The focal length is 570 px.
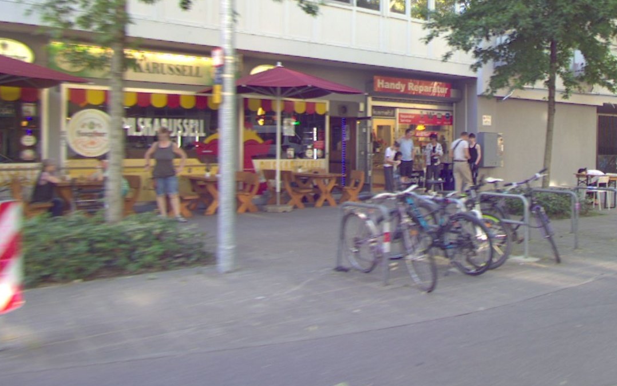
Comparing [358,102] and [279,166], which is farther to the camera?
[358,102]

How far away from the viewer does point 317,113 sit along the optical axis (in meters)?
17.7

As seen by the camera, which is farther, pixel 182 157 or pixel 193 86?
pixel 193 86

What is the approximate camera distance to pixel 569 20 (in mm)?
10000

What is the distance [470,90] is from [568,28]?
17.9 feet

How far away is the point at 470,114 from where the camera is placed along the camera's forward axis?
56.1 ft

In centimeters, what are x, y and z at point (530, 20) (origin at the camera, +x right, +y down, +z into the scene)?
(388, -288, 934)

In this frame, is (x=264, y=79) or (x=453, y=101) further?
(x=453, y=101)

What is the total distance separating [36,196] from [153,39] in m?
3.87

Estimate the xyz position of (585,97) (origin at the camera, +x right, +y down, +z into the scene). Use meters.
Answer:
(9.97, -3.28, 19.25)

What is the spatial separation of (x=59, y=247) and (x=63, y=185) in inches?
160

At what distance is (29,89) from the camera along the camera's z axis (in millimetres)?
11707

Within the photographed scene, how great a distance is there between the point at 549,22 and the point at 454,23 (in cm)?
239

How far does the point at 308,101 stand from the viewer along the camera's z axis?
14929 mm

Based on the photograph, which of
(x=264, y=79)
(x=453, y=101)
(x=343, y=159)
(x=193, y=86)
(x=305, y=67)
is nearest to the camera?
(x=264, y=79)

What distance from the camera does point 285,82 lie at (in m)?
11.2

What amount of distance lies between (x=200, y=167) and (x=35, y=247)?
723 cm

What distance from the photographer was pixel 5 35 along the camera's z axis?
11.4 meters

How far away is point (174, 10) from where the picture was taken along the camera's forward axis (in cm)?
1195

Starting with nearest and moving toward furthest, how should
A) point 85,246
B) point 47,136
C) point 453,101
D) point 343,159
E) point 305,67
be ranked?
point 85,246 → point 47,136 → point 305,67 → point 343,159 → point 453,101

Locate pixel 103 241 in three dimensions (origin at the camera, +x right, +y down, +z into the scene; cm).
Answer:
(-224, 50, 672)

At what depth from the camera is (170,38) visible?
12021mm

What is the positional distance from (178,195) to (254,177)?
198cm
